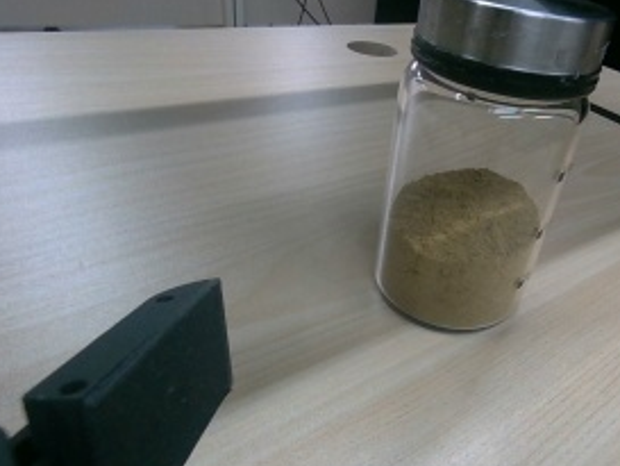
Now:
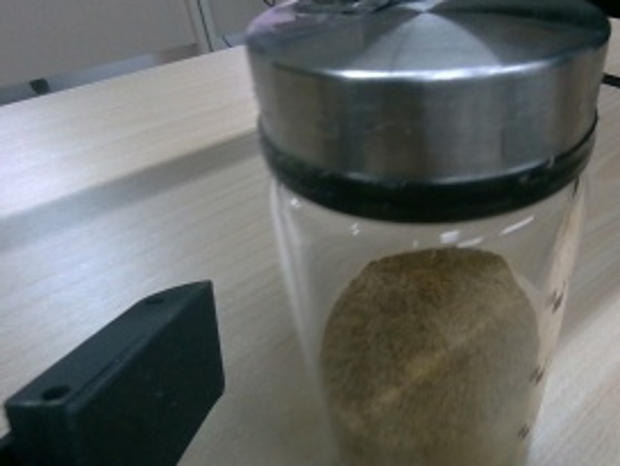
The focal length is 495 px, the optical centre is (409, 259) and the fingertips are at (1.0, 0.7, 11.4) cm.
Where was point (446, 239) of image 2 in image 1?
[503, 115]
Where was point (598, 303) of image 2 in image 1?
[573, 247]
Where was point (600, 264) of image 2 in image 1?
[578, 226]
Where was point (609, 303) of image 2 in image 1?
[581, 248]
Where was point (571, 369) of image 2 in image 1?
[548, 278]
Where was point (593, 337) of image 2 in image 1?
[568, 264]
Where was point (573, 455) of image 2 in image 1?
[544, 322]
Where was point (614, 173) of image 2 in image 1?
[596, 173]
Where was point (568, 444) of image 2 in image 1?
[542, 316]
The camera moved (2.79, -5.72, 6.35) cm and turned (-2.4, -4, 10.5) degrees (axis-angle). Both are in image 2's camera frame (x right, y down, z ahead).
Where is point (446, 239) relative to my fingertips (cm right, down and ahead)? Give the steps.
In image 1: (503, 115)
Lens distortion: small
Corrected for the turn = (503, 115) rotated by (2.4, 4, -10.5) degrees = (510, 72)
Shift in y = 72 - 239 = -167 px
Pixels from centre = 72 - 259 = -187 px
Depth = (focal length × move down - pixels from centre × move ahead) / shift = (495 × (-5.72) - (-187) × 6.35) / (-167) = (-2831.4 - (-1187.45)) / (-167) = -1643.95 / (-167) = 9.8 cm
Right of the camera = (x - centre x) × depth / focal length = (446 - 409) × 9.8 / 495 = 0.7 cm
Down from the camera = (y - centre y) × depth / focal length = (239 - 259) × 9.8 / 495 = -0.4 cm
Offset = (right, down, depth) - fingertips = (0.7, -0.4, 9.8) - (1.0, 0.7, 11.4) = (-0.3, -1.1, -1.6) cm
If I closed now, would that point be between the fingertips? maybe
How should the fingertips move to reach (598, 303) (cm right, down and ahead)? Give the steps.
In image 1: (573, 247)
Lens distortion: small
Corrected for the turn = (573, 247) rotated by (2.4, 4, -10.5) degrees = (606, 192)
Shift in y = 192 - 303 = -111 px
Pixels from centre = 192 - 259 = -67 px
Depth = (focal length × move down - pixels from centre × move ahead) / shift = (495 × (-5.72) - (-67) × 6.35) / (-111) = (-2831.4 - (-425.45)) / (-111) = -2405.95 / (-111) = 21.7 cm
Right of the camera = (x - centre x) × depth / focal length = (598 - 409) × 21.7 / 495 = 8.3 cm
Down from the camera = (y - centre y) × depth / focal length = (303 - 259) × 21.7 / 495 = 1.9 cm
Offset = (right, down, depth) - fingertips = (8.3, 1.9, 21.7) - (1.0, 0.7, 11.4) = (7.3, 1.2, 10.3) cm
If I closed now, would that point be between the fingertips? no
